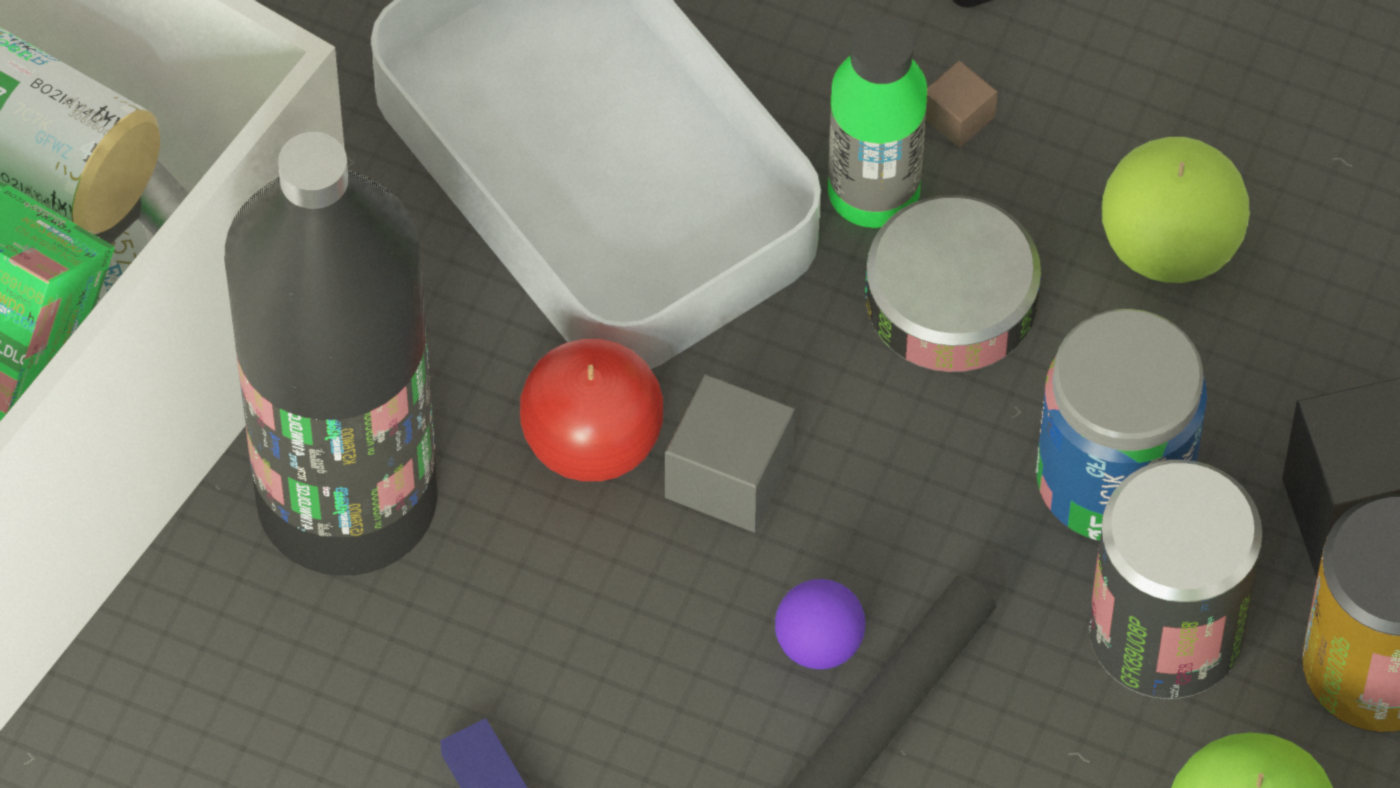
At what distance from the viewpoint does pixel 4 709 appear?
2.82 meters

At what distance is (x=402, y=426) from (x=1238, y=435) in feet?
1.39

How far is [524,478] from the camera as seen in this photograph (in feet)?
9.49

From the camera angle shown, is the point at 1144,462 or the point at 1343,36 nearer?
the point at 1144,462

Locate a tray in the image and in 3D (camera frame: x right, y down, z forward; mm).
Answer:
(602, 160), at (-49, -117, 2978)

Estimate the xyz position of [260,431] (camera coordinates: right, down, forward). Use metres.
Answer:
(-0.204, 0.017, 2.774)

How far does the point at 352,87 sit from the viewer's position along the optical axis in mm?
3002

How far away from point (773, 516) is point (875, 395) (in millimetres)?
84

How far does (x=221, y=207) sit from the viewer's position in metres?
2.73

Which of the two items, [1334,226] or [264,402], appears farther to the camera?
[1334,226]

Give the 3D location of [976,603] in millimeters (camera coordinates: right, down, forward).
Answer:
(131, 100, 2834)

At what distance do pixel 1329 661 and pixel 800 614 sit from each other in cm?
24.9

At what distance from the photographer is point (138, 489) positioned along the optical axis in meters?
2.82

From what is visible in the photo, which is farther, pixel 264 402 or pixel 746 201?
pixel 746 201

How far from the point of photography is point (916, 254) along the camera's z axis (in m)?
2.92

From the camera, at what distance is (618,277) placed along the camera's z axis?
294.5 centimetres

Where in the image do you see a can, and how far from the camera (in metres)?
(1174, 578), 2.744 metres

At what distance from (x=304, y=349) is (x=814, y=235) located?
35.3 centimetres

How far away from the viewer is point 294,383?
2.71 metres
